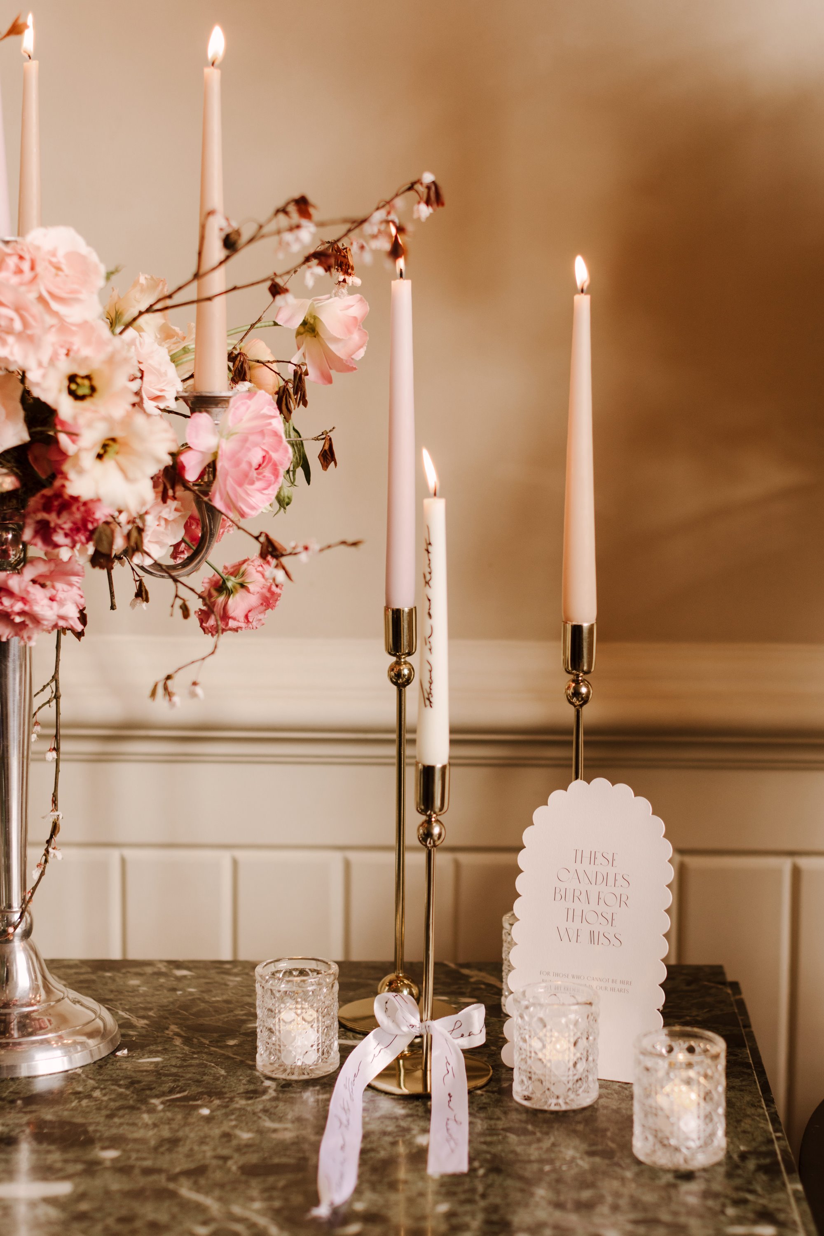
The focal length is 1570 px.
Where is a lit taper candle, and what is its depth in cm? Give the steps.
Location: (578, 469)
Edge pixels: (578, 622), (581, 259)
Apparent span = √((581 − 578)² + (622 − 259)²) = 363 px
True span ≈ 23.6 cm
Distance from the camera = focal length × true span / apparent span = 1570 × 23.6 / 363 = 102.1 cm
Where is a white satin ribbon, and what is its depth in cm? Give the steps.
Location: (370, 1065)
Edge pixels: (313, 1214), (476, 1004)
Apparent span = √((476 − 313)² + (1214 − 1004)²) = 266 px
True span ≈ 15.9 cm
Distance from the camera = focal length × true span / apparent span = 1570 × 15.9 / 266 = 93.8 cm
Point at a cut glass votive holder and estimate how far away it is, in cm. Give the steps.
Location: (680, 1098)
Edge pixels: (678, 1168), (681, 1026)
Apparent span = √((681 − 678)² + (1168 − 1026)²) = 142 px
True span ≈ 8.1 cm
Distance from the camera = focal length × true span / apparent span = 1570 × 8.1 / 142 = 89.6 cm
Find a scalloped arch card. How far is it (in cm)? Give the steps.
Location: (597, 911)
Edge pixels: (587, 782), (609, 1079)
Apparent span = √((609 − 587)² + (1079 − 782)²) = 298 px
True span ≈ 18.8 cm
Distance from the camera = focal length × true span / apparent span = 1570 × 18.8 / 298 = 99.0 cm
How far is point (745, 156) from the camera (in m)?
1.266
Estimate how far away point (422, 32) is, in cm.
127.8
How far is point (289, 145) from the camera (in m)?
1.295
